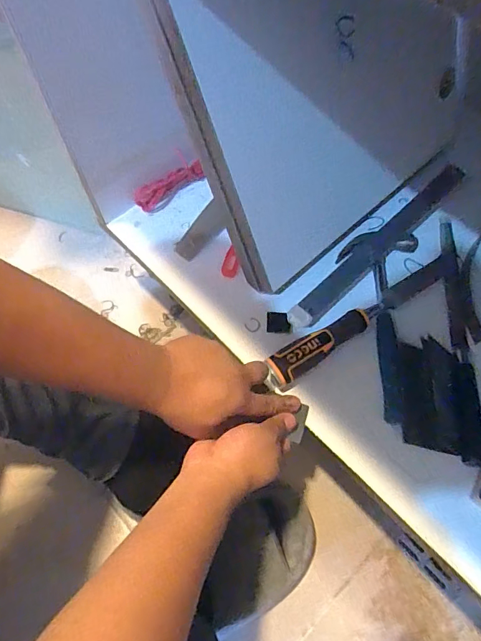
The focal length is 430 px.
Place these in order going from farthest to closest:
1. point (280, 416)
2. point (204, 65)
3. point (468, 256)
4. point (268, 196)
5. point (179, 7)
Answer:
1. point (468, 256)
2. point (268, 196)
3. point (280, 416)
4. point (204, 65)
5. point (179, 7)

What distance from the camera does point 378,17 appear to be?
17.35 inches

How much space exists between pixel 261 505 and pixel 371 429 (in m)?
0.18

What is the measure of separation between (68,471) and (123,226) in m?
0.35

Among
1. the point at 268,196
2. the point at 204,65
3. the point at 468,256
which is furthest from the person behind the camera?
the point at 468,256

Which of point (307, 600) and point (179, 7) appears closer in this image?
point (179, 7)

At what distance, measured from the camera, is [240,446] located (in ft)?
1.29

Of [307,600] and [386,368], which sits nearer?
[386,368]

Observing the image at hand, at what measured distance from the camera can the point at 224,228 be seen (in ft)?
1.87

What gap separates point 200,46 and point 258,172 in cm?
14.9

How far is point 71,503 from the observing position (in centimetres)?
58.9

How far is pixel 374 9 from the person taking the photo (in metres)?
0.43

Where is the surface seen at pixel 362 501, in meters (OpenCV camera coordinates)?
(0.166, 0.247, 0.587)

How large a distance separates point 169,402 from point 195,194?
1.108 ft

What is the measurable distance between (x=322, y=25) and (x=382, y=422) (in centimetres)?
41.4

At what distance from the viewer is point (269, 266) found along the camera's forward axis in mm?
538

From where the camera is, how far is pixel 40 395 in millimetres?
473

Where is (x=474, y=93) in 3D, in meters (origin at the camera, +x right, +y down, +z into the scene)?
(0.298, -0.289, 0.549)

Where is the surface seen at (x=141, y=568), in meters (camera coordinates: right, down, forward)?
(-0.066, 0.165, 0.287)

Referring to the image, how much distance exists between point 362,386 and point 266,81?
0.34 meters

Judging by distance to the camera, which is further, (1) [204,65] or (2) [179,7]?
(1) [204,65]

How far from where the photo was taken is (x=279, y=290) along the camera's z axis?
0.54 m

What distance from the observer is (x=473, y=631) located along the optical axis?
0.53 metres
